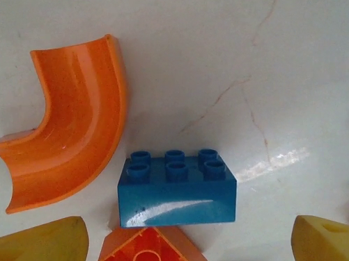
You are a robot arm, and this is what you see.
Does the pale glossy tabletop at [268, 164] sit beyond the 7 centimeters mark from the camera?

Yes

Of point [340, 163] and the blue studded plastic brick at [176, 192], which lies nearer to the camera?

The blue studded plastic brick at [176, 192]

Tell me which of point [205, 9] and point [261, 173] sits nearer to the lens.

Point [205, 9]

What distance is point [339, 195] from the camera at (centimeters)?

15.0 centimeters

